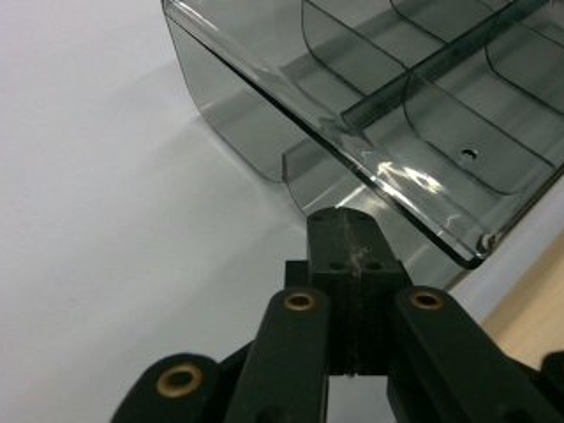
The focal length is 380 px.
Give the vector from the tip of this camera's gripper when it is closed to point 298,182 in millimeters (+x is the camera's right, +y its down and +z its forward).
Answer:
(-12, -17, 14)

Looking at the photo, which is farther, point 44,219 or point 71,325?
point 44,219

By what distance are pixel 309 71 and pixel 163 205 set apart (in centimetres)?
9.1

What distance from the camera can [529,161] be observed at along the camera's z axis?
15.0cm

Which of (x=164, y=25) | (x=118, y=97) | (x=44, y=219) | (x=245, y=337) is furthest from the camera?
(x=164, y=25)

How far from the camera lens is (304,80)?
174 mm

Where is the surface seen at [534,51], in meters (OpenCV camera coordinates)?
(0.128, -0.081, 0.183)

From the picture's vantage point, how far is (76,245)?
0.14 meters

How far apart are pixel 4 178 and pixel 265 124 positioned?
0.348ft

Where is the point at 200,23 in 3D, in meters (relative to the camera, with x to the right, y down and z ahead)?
(-0.026, -0.060, 0.123)

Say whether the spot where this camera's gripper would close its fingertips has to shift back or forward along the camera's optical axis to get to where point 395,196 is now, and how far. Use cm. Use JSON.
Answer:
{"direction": "back", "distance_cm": 2.3}

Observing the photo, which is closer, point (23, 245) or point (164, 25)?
point (23, 245)

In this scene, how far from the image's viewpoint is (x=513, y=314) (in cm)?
13.8

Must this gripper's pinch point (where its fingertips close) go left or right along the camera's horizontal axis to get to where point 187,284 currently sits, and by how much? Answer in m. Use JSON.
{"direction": "left", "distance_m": 0.048}

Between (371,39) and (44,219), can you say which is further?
(371,39)

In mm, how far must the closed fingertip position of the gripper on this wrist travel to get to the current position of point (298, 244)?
26

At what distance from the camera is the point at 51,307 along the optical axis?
125 millimetres

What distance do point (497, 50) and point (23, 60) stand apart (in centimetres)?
22.8

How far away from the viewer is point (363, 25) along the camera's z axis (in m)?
0.19

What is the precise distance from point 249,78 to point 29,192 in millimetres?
98

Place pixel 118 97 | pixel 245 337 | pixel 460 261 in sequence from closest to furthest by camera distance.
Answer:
pixel 460 261
pixel 245 337
pixel 118 97

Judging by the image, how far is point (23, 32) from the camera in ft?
0.65

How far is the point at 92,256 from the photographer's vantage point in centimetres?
13.4

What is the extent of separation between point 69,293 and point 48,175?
52 millimetres

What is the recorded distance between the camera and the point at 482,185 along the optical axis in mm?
144

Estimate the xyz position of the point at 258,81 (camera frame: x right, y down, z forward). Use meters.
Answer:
(-0.007, -0.037, 0.109)

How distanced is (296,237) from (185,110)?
0.08m
